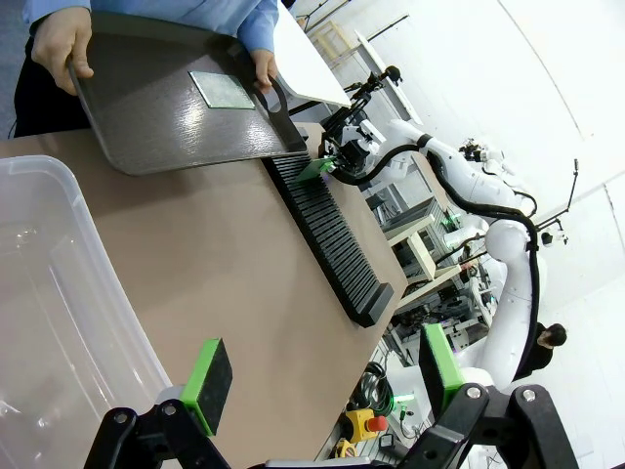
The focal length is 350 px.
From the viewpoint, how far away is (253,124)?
635 millimetres

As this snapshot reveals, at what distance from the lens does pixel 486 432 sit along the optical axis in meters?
0.091

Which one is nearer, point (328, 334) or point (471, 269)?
point (328, 334)

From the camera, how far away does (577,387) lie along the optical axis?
245.1cm

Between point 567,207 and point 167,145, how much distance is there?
3.691 m

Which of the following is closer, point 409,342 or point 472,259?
point 472,259

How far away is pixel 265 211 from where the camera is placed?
67.3 centimetres

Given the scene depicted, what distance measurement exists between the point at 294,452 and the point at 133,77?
0.588 m

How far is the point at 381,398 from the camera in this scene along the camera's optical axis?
0.929m

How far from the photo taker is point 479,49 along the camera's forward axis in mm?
2845

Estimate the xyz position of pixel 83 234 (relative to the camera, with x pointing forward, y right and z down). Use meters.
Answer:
(0.273, -0.206, -0.005)

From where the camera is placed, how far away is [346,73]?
3.346 meters

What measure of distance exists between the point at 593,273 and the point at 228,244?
392.8 centimetres

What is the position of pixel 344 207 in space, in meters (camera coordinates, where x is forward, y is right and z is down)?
(0.967, 0.088, -0.088)

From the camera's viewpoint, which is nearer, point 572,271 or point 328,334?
point 328,334

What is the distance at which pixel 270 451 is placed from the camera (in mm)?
429

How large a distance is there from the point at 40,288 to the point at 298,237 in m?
0.506
